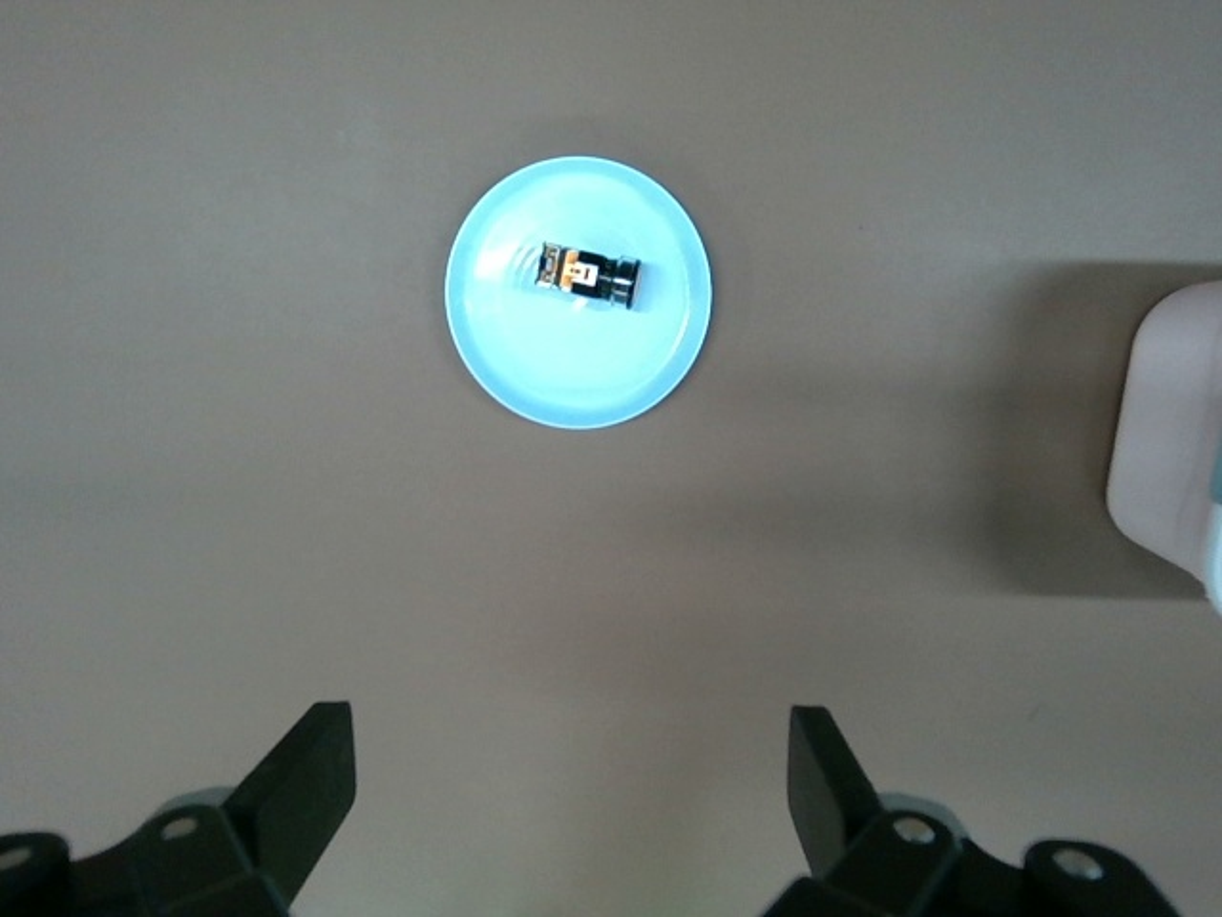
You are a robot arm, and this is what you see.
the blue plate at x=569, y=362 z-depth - 53.8 cm
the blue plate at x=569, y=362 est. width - 18.4 cm
